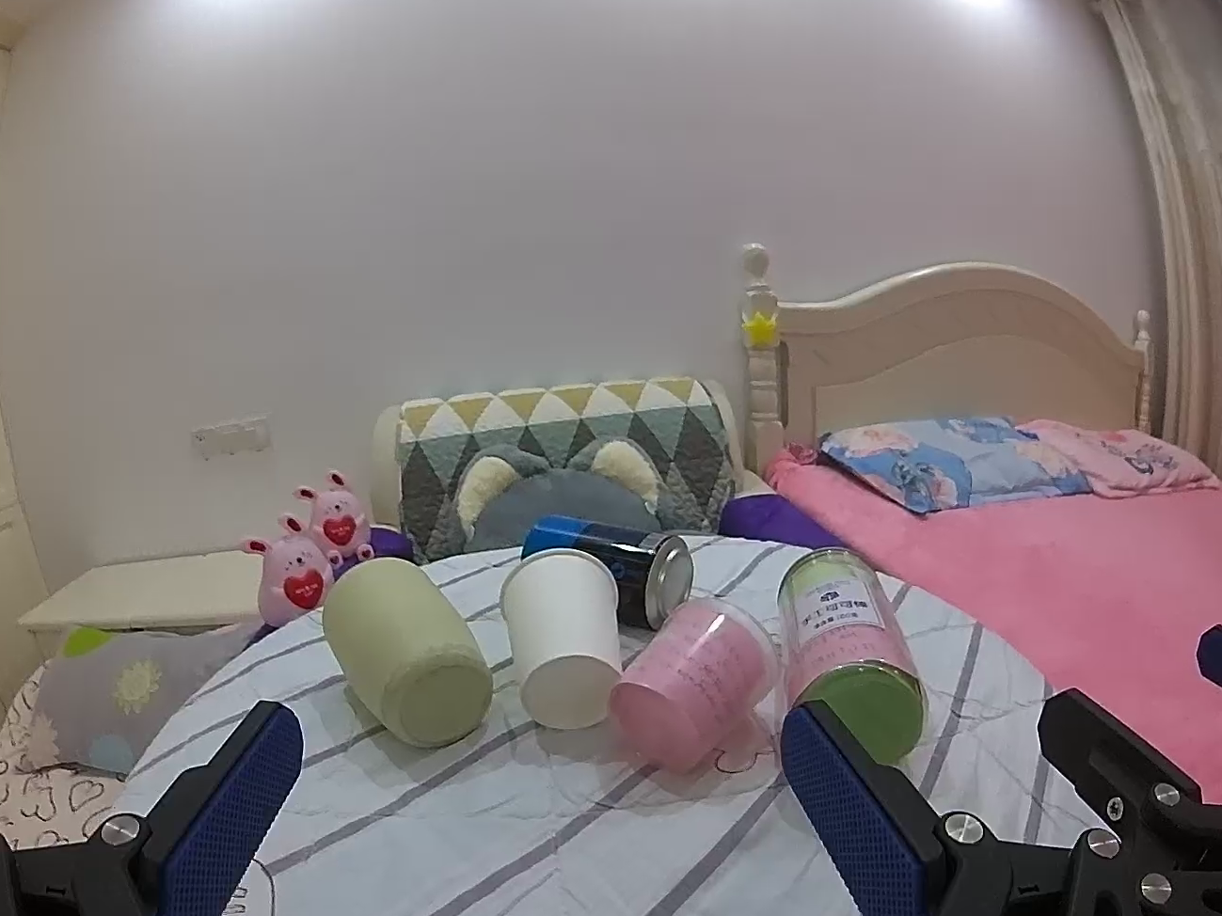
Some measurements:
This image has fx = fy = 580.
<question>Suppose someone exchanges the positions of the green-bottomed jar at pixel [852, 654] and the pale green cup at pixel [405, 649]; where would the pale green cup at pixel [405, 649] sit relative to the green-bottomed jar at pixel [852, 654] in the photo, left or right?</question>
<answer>Right</answer>
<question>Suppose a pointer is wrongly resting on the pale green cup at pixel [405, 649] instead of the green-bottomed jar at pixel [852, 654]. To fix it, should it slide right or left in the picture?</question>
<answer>Right</answer>
